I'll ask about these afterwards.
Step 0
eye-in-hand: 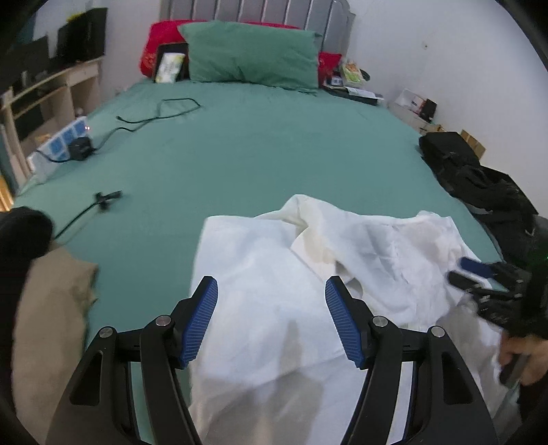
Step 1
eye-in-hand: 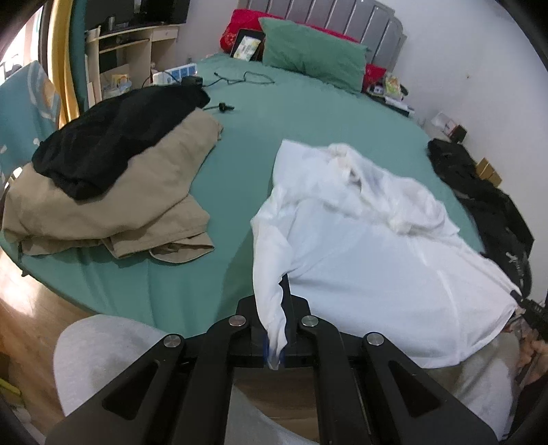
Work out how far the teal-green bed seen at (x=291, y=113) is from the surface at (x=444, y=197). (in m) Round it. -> About 0.57m, straight-line.
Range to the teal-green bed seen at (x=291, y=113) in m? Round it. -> Estimated at 0.56m.
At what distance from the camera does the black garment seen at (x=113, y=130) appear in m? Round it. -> I'd estimate 0.22m.
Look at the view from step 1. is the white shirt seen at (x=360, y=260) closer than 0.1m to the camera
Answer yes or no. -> no
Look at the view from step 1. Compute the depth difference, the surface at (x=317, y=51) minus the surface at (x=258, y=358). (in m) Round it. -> The surface at (x=317, y=51) is farther by 0.84m.
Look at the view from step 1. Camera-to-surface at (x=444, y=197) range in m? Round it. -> 0.52m, roughly.
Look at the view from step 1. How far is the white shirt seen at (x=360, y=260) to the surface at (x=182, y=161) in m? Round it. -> It comes to 0.25m.
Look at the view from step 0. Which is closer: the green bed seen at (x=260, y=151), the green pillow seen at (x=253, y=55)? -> The green bed, it seems.
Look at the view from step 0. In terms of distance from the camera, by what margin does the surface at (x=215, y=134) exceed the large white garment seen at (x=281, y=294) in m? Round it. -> 0.22m farther.
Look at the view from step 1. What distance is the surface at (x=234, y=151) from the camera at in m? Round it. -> That's 0.38m.
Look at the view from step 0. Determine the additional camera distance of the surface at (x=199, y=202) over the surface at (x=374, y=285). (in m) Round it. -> Approximately 0.09m.
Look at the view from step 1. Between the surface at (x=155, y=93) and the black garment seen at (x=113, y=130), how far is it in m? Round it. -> They're about 0.12m apart.
